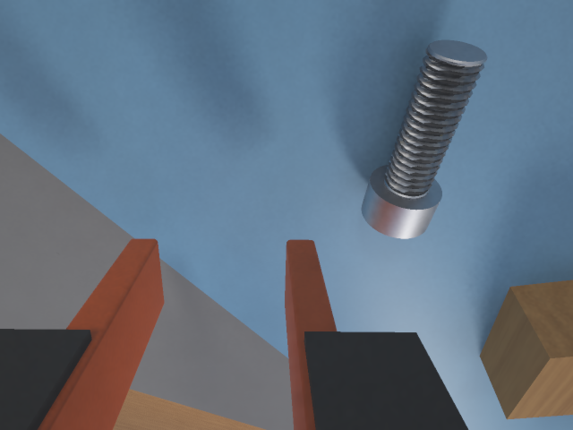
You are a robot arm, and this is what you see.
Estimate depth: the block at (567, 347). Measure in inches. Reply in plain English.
Looks like 4.6 inches.

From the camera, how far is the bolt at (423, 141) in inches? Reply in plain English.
3.0 inches or so.

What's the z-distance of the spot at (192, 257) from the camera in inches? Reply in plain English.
4.5 inches or so.

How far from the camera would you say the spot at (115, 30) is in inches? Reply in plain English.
It's 2.7 inches away.

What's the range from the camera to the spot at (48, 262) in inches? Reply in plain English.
Depth: 4.5 inches.

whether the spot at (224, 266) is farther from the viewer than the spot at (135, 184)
Yep

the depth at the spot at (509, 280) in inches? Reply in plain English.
The depth is 5.1 inches.

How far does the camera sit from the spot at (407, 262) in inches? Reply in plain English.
Its depth is about 4.7 inches.

